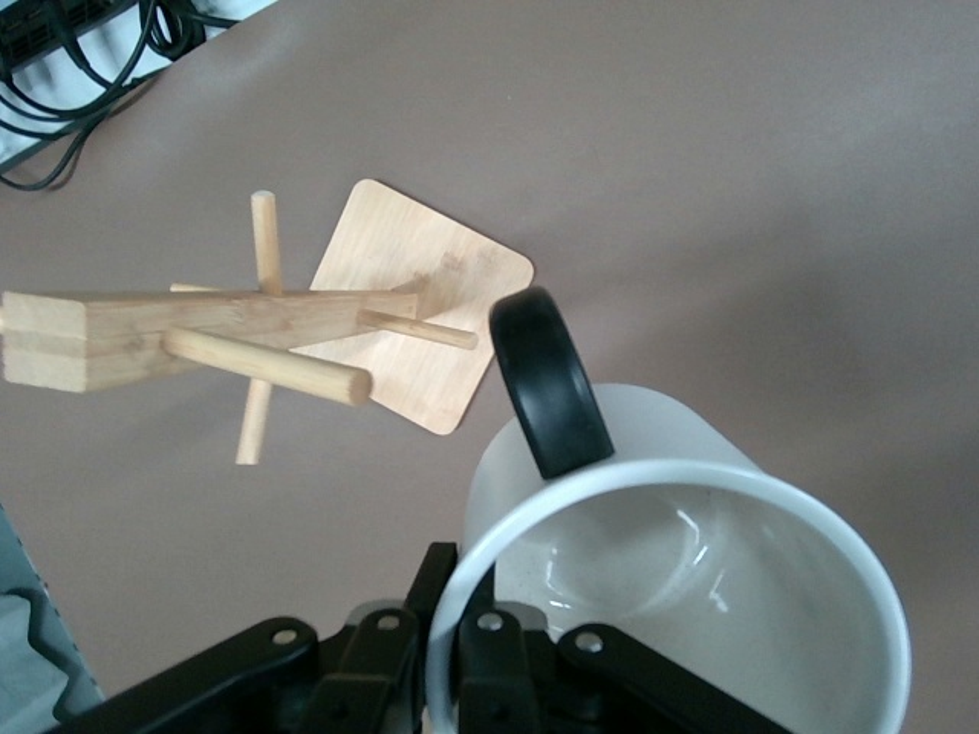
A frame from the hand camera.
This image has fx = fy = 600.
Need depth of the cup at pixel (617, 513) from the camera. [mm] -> Looks like 193 mm.
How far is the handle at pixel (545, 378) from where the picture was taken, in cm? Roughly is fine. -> Depth: 11 cm.
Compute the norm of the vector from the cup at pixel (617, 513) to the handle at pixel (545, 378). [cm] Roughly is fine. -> They're about 10 cm apart.
